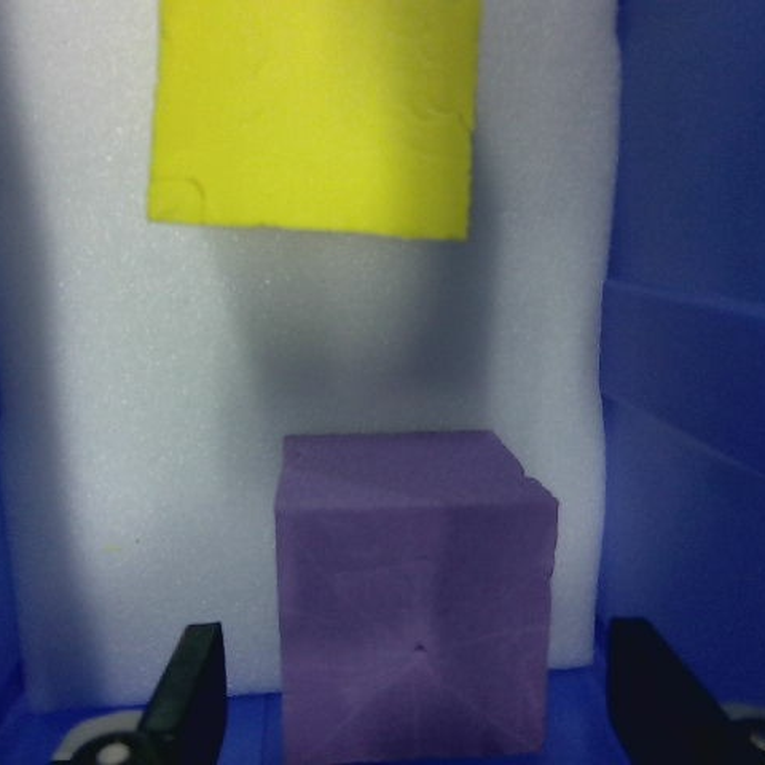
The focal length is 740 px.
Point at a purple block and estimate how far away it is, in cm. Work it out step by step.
Position in the image: (415, 622)
Opposite edges: (279, 601), (550, 593)
Apparent size = √((550 - 279)² + (601 - 593)²) = 271 px
Physical size ≈ 5.7 cm
Distance = focal length · physical size / apparent size = 740 · 5.7 / 271 = 15.6 cm
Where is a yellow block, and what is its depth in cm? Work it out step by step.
Position in the image: (316, 112)
Opposite edges: (155, 102), (473, 121)
Apparent size = √((473 - 155)² + (121 - 102)²) = 319 px
Physical size ≈ 5.8 cm
Distance = focal length · physical size / apparent size = 740 · 5.8 / 319 = 13.5 cm
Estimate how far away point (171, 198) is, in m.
0.14
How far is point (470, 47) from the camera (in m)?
0.13
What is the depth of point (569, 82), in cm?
19.3
